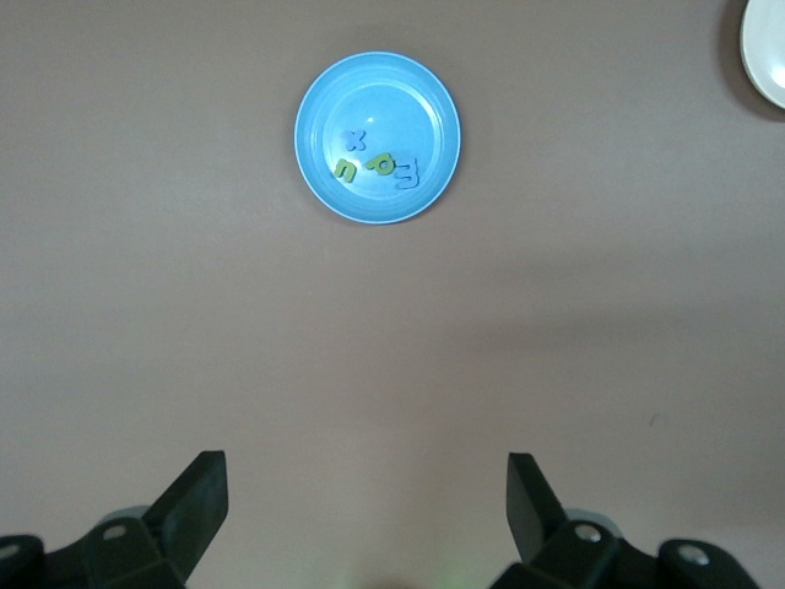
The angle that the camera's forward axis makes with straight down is 9 deg.
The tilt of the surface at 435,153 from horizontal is 23 deg.
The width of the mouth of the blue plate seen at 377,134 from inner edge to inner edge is 7.3 in.
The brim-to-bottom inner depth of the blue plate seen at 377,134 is 0.7 in.
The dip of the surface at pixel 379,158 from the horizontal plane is 2 deg.
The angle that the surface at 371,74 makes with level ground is 21 deg.
